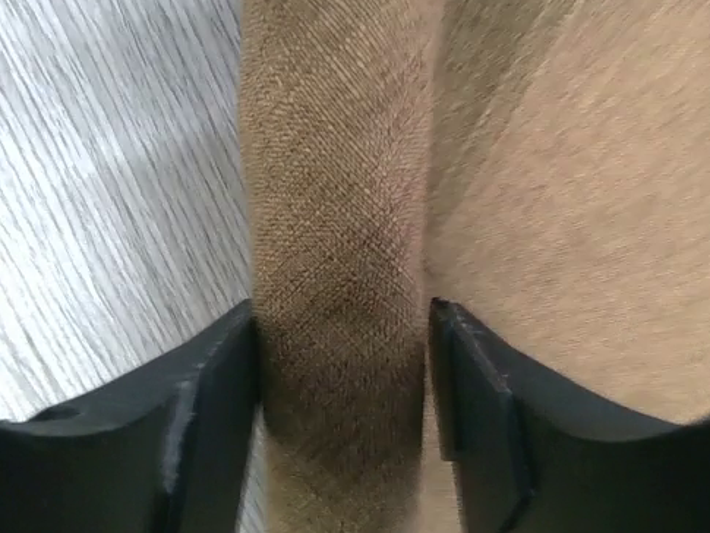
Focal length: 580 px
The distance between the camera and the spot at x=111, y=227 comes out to 141 mm.
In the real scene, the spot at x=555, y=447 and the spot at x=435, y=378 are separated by 87 mm, point to point.
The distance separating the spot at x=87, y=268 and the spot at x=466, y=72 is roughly 110 mm.
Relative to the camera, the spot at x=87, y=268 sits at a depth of 141 mm.
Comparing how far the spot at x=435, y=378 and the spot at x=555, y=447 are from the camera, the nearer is the spot at x=555, y=447.
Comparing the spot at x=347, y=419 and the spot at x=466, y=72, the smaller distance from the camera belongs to the spot at x=347, y=419.
